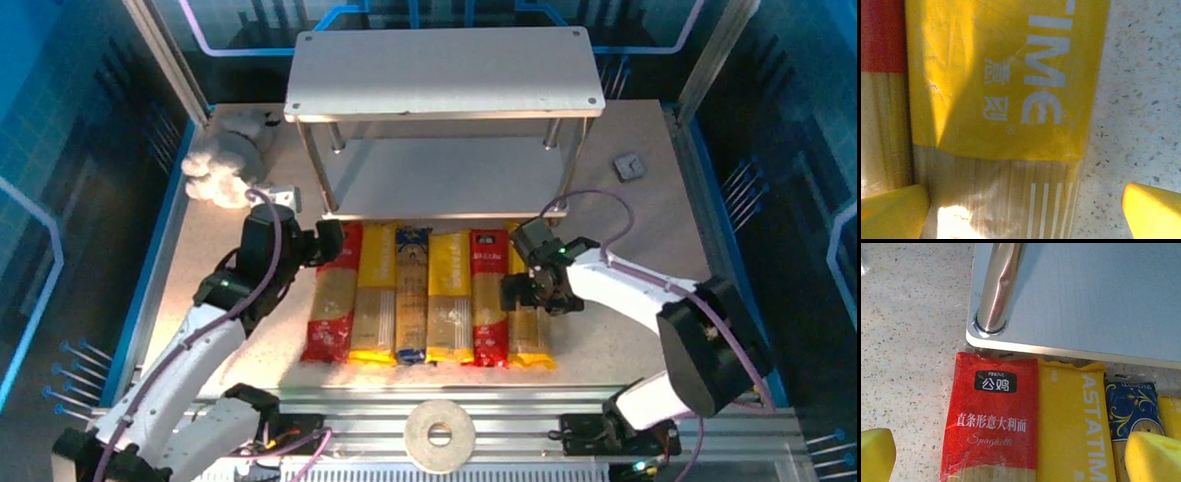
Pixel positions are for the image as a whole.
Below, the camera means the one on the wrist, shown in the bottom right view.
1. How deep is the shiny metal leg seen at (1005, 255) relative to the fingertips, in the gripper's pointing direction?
4.3 in.
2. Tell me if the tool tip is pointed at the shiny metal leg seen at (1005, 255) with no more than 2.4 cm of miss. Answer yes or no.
No.
